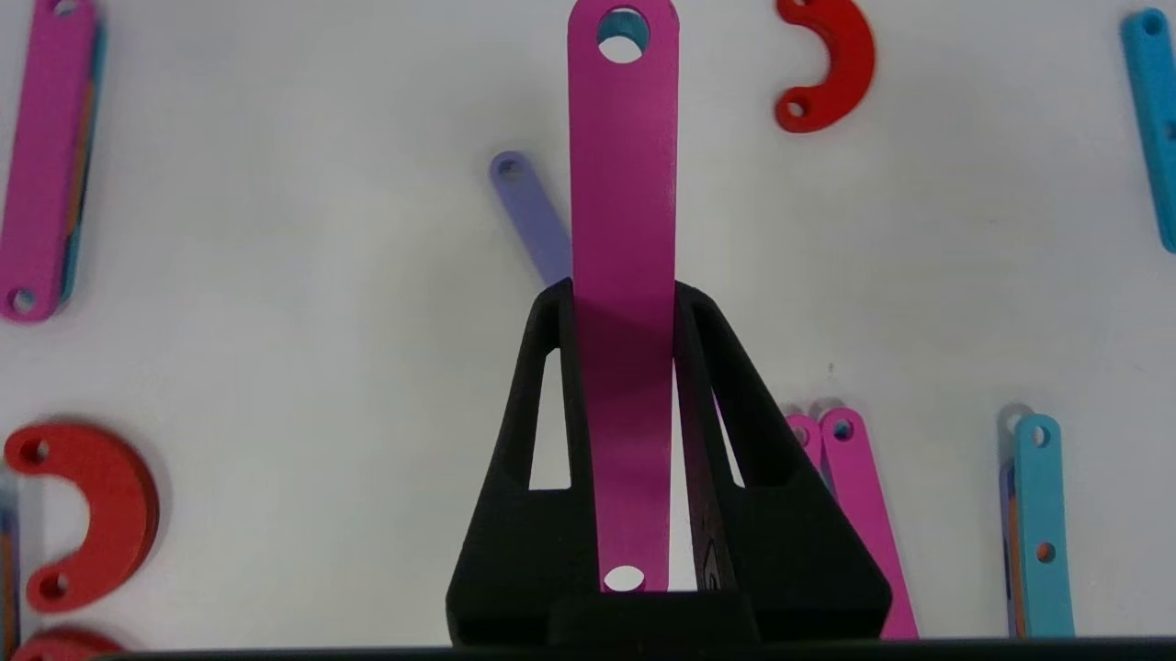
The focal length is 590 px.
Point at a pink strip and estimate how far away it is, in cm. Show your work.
Position in the image: (624, 275)
Edges: (573, 294), (674, 295)
Size in the image = sqrt((674 - 573)**2 + (295 - 294)**2) = 101 px
Actual size ~ 2.0 cm
Depth = focal length * actual size / size in the image = 590 * 2.0 / 101 = 11.7 cm
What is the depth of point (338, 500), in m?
0.236
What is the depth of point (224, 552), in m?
0.231
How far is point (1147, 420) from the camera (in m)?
0.272
